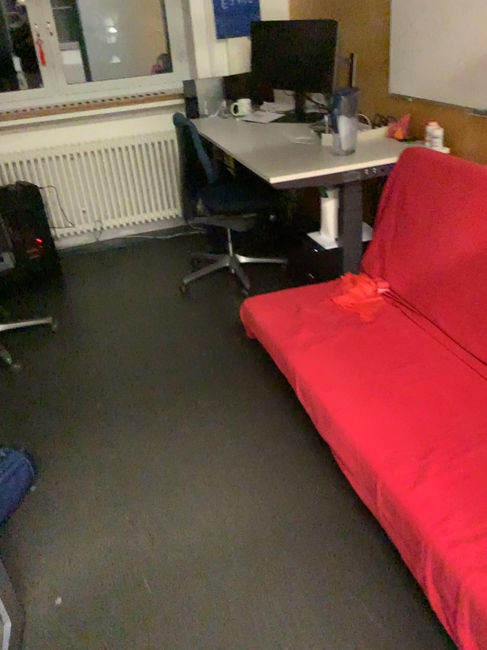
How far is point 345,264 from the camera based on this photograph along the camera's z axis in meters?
2.61

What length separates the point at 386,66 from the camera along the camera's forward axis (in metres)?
2.83

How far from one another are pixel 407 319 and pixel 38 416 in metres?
1.55

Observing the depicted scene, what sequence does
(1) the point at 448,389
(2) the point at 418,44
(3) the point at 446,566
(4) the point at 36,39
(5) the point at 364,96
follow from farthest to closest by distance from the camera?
(4) the point at 36,39
(5) the point at 364,96
(2) the point at 418,44
(1) the point at 448,389
(3) the point at 446,566

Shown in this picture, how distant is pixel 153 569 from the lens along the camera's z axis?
1.72 m

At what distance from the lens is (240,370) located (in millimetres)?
2617

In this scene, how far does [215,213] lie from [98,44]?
1561mm

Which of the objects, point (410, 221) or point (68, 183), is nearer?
point (410, 221)

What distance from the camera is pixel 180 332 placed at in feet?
9.72

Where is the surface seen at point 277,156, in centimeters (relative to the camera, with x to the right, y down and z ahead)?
(15, -75, 256)

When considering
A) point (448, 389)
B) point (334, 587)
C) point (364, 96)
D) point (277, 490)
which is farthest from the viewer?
point (364, 96)

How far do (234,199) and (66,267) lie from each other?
1315 mm

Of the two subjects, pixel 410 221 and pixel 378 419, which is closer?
pixel 378 419

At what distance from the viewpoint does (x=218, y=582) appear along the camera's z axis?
1.66 m

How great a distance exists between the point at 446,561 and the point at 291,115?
2711 mm

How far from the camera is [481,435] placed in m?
1.55

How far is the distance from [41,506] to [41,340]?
123 centimetres

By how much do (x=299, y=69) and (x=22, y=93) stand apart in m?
1.83

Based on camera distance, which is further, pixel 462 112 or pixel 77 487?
pixel 462 112

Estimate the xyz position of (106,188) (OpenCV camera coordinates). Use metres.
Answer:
(-0.95, -0.95, 4.00)

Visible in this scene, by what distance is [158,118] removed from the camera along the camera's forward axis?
13.2ft

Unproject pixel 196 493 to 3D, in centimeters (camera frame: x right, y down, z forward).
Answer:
(-16, 57, 197)

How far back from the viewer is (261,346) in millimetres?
2188
